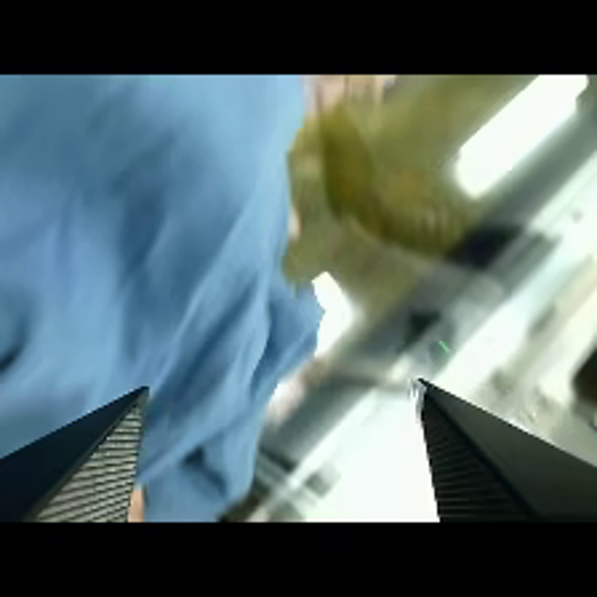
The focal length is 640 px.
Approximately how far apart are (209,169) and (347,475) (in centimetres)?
24.3

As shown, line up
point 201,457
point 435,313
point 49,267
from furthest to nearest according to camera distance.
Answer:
point 435,313, point 201,457, point 49,267

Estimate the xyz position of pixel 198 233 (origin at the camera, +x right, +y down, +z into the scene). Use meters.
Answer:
(-0.039, -0.037, 0.311)

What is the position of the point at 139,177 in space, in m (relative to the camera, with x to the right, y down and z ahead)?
(-0.061, -0.059, 0.285)

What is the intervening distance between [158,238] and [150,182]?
27 millimetres

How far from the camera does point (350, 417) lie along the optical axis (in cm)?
43.1

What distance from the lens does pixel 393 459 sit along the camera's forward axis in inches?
18.33

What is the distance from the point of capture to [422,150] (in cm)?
39.8

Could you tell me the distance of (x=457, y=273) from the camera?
0.461m

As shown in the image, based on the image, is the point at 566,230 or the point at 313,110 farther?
the point at 566,230

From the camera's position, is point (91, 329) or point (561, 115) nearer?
point (91, 329)

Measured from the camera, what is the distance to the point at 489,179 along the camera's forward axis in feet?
1.486

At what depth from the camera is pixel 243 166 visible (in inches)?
12.31

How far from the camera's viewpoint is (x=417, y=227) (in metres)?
0.418

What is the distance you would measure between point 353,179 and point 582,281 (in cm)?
30.4

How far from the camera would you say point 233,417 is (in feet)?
1.181

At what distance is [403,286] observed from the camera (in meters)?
0.428

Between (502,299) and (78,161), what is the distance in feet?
1.156

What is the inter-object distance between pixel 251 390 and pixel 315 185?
0.400 ft

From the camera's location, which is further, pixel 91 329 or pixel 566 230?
pixel 566 230

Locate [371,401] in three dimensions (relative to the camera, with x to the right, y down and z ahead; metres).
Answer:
(0.064, 0.063, 0.439)

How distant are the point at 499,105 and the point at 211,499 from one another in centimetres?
31.9

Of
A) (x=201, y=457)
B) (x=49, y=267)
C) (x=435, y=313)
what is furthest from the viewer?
(x=435, y=313)
